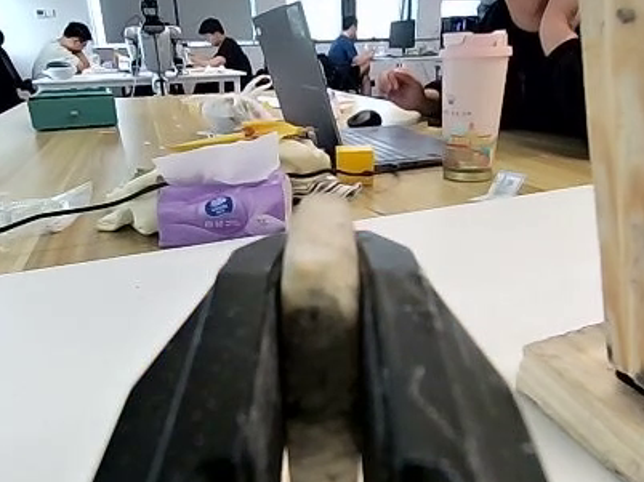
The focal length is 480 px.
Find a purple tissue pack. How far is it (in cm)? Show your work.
Position in the image: (196, 212)
Edges: (159, 217), (289, 201)
Apparent size = sqrt((289 - 159)^2 + (217 - 201)^2) = 131 px
Actual size ≈ 10.9 cm
Distance from the camera = focal length * actual size / apparent size = 480 * 10.9 / 131 = 39.9 cm
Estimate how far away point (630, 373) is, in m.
0.168
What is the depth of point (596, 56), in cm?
15.1
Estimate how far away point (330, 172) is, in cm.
56.9
